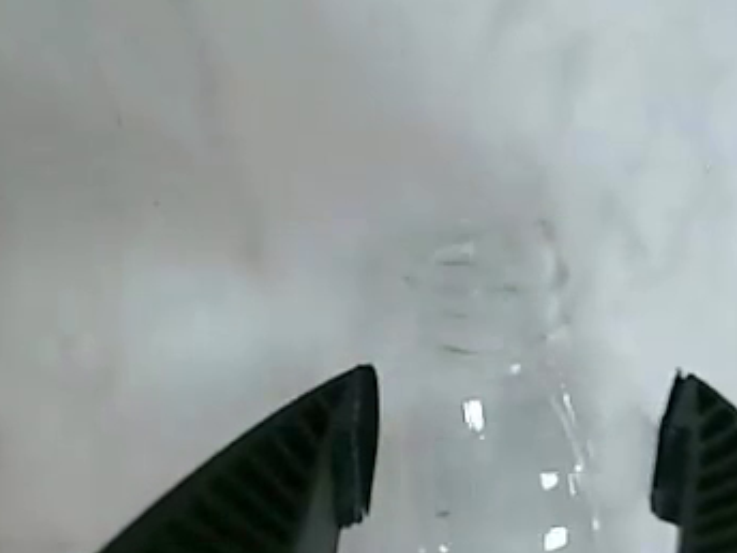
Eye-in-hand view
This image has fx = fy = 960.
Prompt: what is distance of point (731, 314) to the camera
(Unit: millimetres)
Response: 135 mm.

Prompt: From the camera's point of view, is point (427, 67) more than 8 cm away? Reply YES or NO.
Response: YES.

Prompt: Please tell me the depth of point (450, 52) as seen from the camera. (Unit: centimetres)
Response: 12.6 cm.

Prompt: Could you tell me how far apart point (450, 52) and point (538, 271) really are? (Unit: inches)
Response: 1.3 in.

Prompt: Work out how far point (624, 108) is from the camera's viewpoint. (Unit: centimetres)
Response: 12.5 cm.

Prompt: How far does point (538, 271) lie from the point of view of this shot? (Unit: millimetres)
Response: 136 mm.

